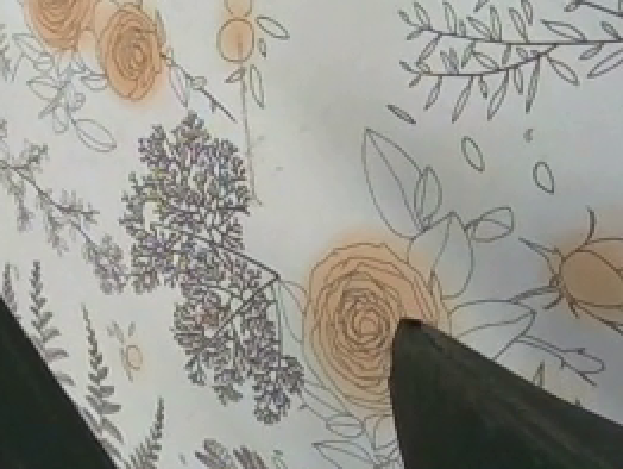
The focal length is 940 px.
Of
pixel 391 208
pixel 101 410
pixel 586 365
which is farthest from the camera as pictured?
pixel 101 410

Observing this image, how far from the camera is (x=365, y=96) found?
0.210 meters

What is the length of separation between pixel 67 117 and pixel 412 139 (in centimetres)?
12.8

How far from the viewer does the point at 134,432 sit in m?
0.283

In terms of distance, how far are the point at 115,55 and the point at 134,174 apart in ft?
0.115

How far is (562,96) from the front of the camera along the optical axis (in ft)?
0.596

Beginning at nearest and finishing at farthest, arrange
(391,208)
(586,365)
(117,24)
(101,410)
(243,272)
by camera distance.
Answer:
(586,365) → (391,208) → (243,272) → (117,24) → (101,410)

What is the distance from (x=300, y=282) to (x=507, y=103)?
0.224 ft

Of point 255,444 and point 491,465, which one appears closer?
point 491,465

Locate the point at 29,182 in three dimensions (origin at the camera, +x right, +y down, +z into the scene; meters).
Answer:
(-0.095, -0.018, 0.305)

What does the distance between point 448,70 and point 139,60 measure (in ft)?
0.325

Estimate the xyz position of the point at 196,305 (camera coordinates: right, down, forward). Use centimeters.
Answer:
(-3.2, 2.0, 25.7)

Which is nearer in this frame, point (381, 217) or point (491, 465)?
point (491, 465)

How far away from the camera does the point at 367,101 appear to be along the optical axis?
8.27 inches

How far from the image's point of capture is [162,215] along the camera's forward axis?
26.1 cm

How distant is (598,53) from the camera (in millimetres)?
176

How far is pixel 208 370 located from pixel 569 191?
0.375ft

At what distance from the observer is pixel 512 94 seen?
0.616 feet

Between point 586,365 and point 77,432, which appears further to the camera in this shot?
point 77,432

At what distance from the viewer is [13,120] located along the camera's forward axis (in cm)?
30.7

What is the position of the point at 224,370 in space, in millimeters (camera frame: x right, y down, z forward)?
(-24, 36, 252)

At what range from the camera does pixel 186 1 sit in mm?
243

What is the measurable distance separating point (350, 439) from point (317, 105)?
0.257 ft
